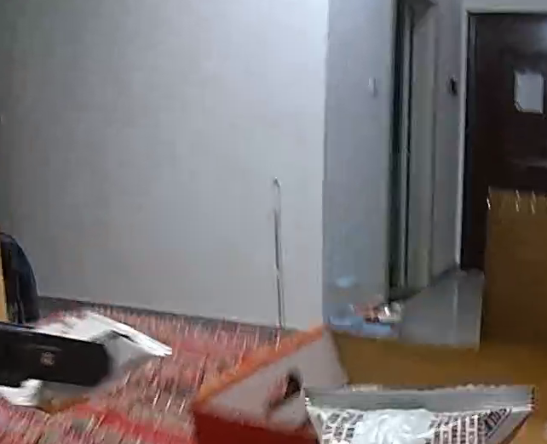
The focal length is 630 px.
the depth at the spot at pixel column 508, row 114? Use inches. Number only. 182.4
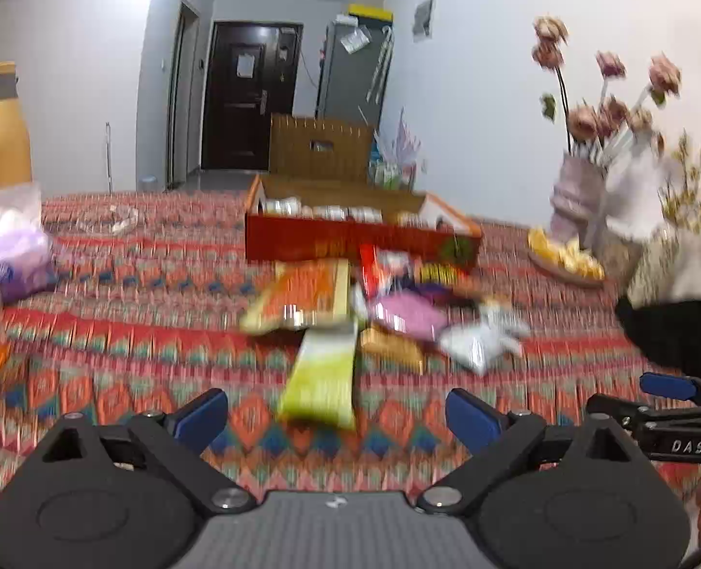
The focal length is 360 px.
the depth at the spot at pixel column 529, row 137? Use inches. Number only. 43.8
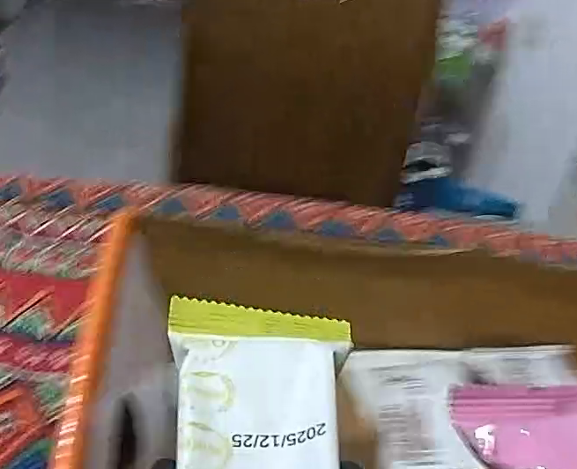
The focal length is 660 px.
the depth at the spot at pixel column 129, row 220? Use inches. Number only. 10.2
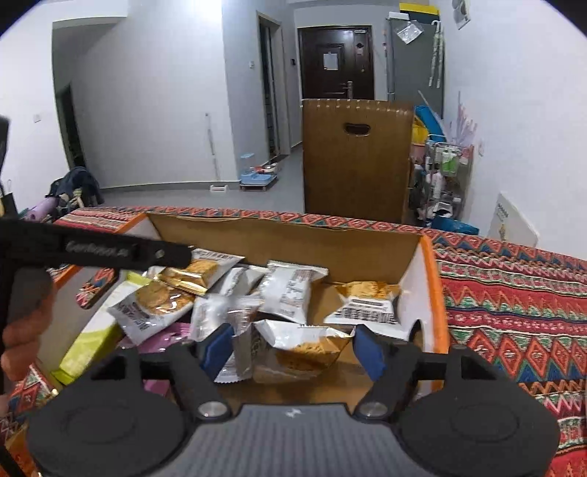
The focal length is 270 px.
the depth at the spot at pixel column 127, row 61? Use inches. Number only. 80.8
